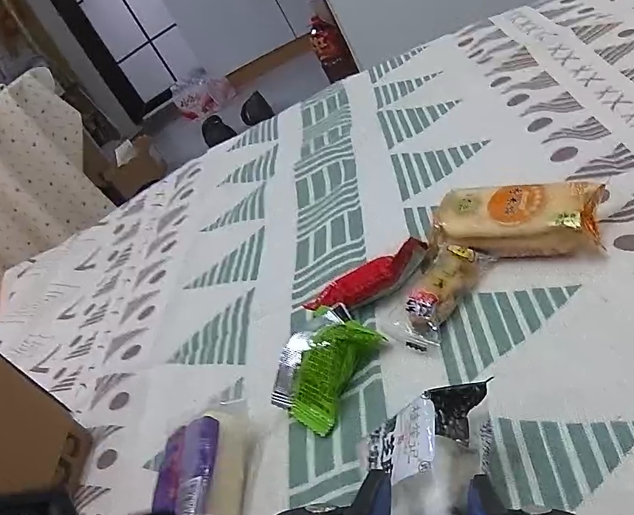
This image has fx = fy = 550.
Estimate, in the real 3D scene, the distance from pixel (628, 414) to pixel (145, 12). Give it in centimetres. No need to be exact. 337 centimetres.
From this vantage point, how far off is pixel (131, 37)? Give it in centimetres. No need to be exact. 304 centimetres.
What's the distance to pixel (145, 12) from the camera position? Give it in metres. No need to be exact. 2.94 metres.
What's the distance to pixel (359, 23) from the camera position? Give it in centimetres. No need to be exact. 146 centimetres.
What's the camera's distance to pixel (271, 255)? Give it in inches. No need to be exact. 16 inches.
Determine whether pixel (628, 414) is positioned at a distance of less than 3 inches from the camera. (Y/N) N.
